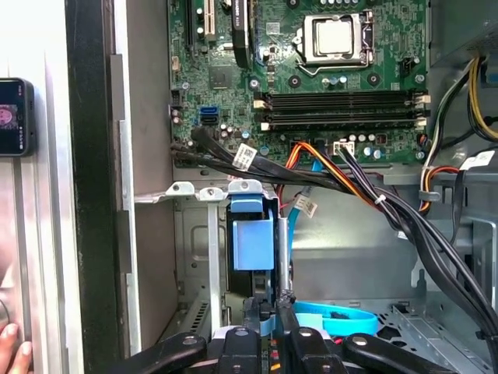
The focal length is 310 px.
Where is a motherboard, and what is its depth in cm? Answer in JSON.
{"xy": [275, 74], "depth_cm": 29.5}
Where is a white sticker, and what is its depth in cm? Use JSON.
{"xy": [246, 153], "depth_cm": 22.7}
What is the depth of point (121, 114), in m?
0.150
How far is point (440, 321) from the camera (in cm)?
28.3
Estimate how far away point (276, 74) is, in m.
0.294
